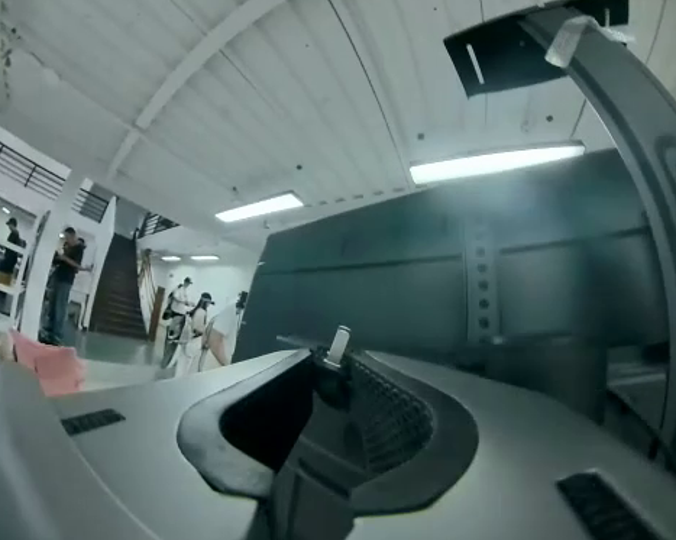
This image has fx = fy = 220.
Camera distance of the spot at <388, 307> in cm? Leave out the unit.
=> 25.2
Between the spot at <209, 170> and the spot at <503, 83>, which is at greater depth?
=> spot at <209, 170>
Report the depth value at the spot at <310, 304>. Report lengths in cm. Leave out the unit.
=> 34.3
